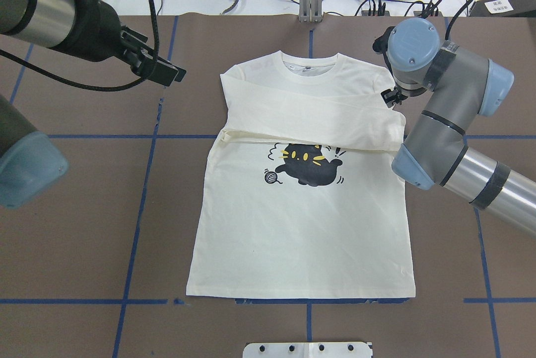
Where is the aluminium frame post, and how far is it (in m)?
(310, 11), 0.991 m
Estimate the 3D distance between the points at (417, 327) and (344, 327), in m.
0.156
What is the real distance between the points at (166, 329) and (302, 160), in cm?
48.0
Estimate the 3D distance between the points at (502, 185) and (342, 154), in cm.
43.6
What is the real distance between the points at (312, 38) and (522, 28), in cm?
62.2
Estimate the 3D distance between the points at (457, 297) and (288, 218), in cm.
41.8
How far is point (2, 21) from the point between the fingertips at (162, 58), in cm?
23.2
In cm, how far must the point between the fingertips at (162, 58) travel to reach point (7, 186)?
29.1
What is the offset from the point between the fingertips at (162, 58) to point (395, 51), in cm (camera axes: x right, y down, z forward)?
36.2, -0.3, -2.0
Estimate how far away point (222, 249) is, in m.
0.793
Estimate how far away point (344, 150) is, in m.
0.884
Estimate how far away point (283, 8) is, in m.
1.194
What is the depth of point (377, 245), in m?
0.795
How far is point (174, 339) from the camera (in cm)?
72.9
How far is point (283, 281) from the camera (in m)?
0.767
